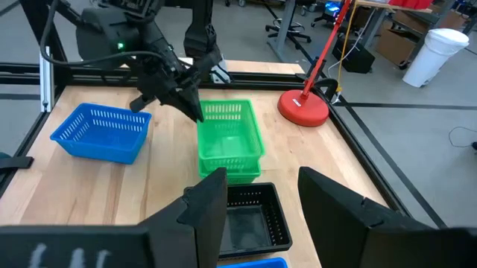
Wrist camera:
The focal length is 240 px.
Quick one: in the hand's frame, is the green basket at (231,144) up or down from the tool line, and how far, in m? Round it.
0.16 m down
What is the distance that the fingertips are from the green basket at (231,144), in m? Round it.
0.43 m
